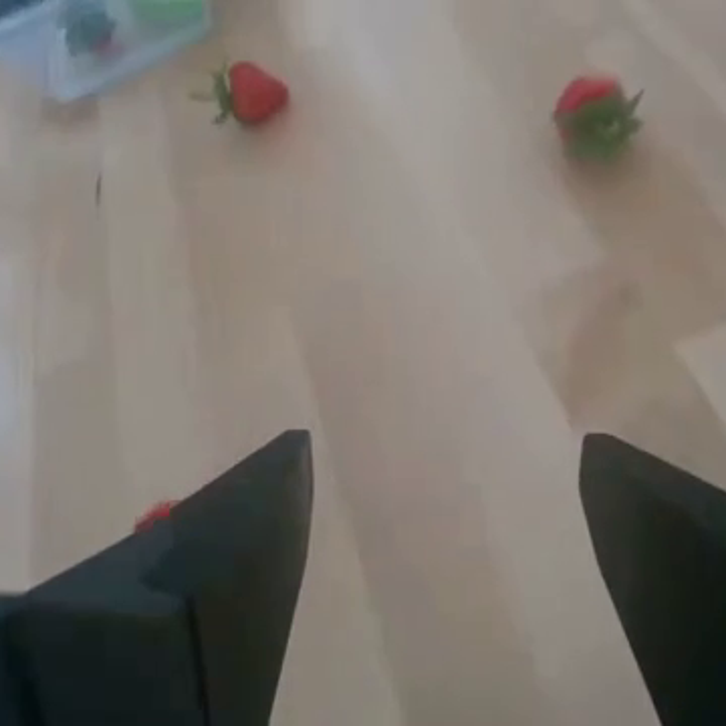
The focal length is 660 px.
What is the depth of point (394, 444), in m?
0.267
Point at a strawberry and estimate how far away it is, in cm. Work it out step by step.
Location: (593, 113)
Opposite edges: (553, 116), (636, 116)
Span in the image = 636 − 553 = 83 px
Real span ≈ 3.7 cm
Depth = focal length × real span ÷ span in the image = 660 × 3.7 ÷ 83 = 29.4 cm
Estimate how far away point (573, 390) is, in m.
0.257
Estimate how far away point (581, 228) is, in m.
0.294
